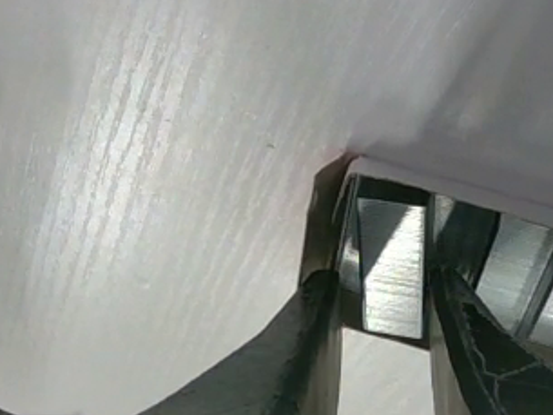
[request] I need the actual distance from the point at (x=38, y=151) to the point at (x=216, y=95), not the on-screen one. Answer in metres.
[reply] About 0.045 metres, straight-line.
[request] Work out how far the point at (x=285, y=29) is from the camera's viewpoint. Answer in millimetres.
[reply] Maybe 125 millimetres.
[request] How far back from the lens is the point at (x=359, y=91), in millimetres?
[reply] Close to 128 millimetres.
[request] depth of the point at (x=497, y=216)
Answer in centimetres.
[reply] About 13.2 centimetres.
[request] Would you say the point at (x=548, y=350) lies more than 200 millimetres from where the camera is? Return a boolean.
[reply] False
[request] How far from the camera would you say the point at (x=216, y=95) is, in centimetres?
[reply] 13.9 centimetres from the camera.
